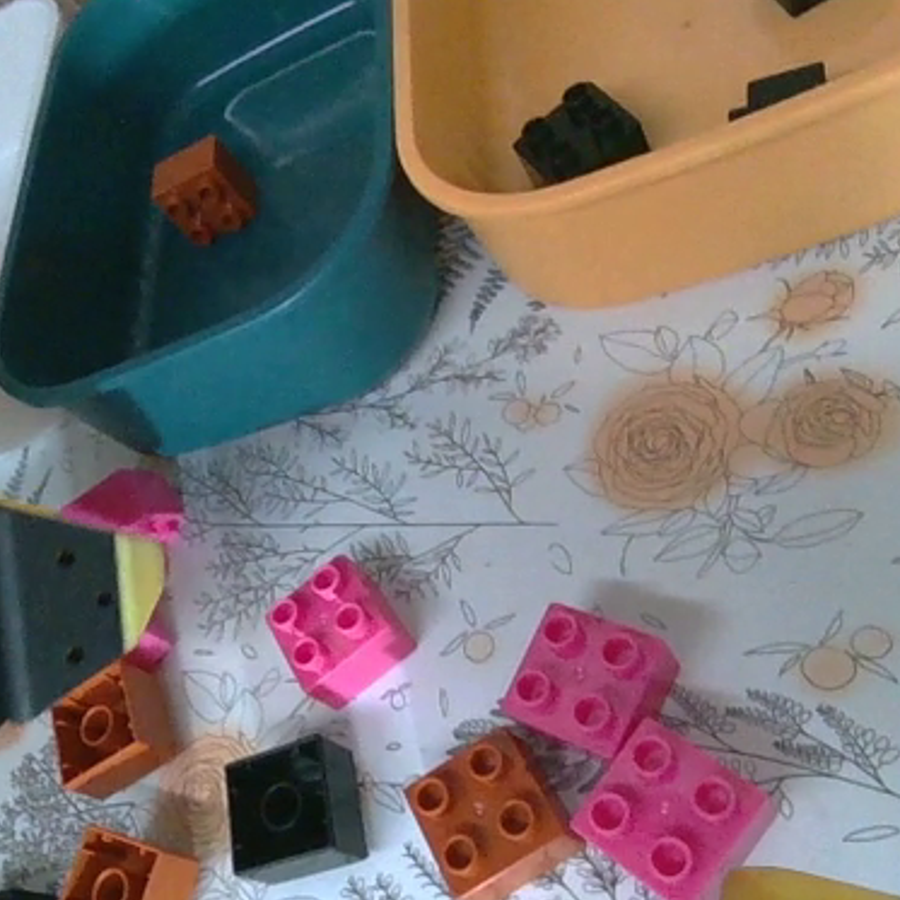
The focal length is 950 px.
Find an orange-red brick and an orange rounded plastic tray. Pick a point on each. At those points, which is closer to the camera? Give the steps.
Orange-red brick: pixel (206, 186), depth: about 37.8 cm
Orange rounded plastic tray: pixel (696, 225), depth: about 24.9 cm
Compare the depths: 24.9 < 37.8
Closer: orange rounded plastic tray
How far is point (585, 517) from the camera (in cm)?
26.9
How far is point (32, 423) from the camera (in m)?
0.399
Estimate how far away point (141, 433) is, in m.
0.336
